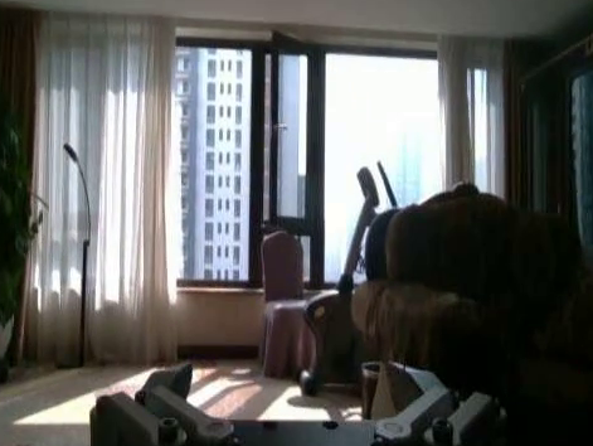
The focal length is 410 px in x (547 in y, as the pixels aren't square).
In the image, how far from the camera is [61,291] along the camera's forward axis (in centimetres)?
352.9

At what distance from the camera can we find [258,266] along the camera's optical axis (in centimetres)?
405.0

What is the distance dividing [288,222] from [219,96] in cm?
116.2

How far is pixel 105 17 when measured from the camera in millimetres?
3723

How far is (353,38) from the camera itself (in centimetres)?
421.3

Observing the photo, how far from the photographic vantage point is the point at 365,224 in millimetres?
3137

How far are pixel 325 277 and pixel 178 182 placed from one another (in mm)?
1589

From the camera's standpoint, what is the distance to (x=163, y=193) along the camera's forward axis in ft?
12.114

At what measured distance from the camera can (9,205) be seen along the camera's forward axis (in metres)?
2.897

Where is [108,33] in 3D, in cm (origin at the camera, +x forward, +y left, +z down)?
(373.7, 175.8, -132.5)

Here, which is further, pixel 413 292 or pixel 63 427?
pixel 63 427

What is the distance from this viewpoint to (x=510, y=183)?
406.2cm

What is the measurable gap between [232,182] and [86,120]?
4.644ft

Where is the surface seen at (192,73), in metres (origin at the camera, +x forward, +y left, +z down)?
(4.017, 1.044, -1.102)

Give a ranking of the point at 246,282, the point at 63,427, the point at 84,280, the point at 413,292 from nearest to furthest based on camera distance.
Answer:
the point at 413,292 → the point at 63,427 → the point at 84,280 → the point at 246,282

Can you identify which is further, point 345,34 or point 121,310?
point 345,34

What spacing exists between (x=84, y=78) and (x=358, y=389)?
3161 mm

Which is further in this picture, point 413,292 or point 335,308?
point 335,308

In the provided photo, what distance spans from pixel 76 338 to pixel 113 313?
362mm

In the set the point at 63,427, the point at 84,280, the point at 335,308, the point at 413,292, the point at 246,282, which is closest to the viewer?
the point at 413,292

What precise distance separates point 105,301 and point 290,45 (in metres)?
2.547

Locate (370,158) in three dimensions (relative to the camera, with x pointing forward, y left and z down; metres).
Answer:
(4.187, -0.729, -0.483)

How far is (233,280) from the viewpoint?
402.1cm
